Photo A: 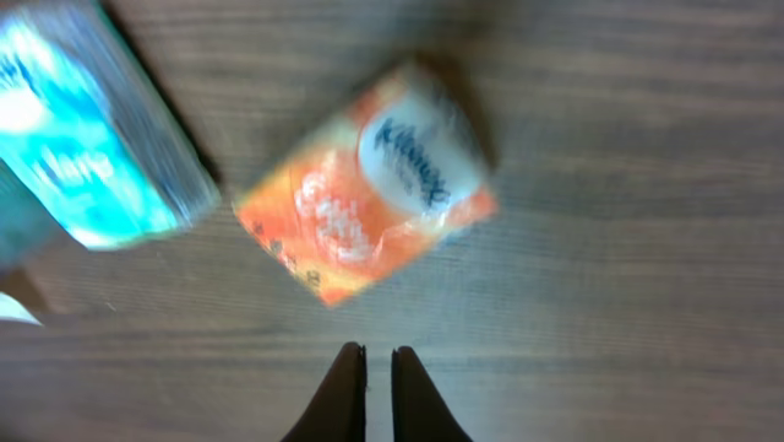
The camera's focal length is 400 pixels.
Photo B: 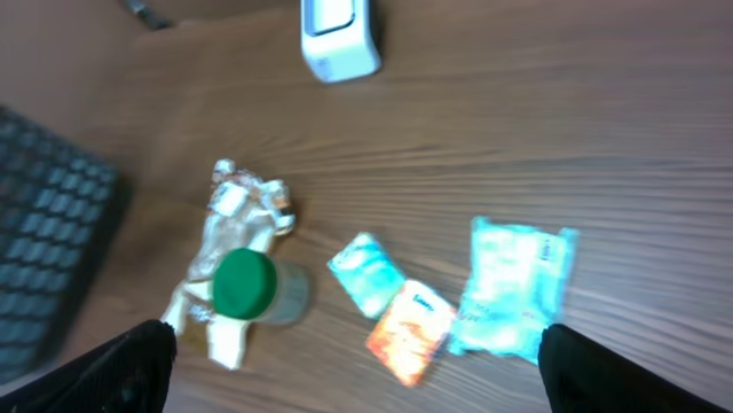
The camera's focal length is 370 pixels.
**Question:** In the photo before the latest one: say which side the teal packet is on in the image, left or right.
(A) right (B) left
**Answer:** B

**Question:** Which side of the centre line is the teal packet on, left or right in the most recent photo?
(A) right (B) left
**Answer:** A

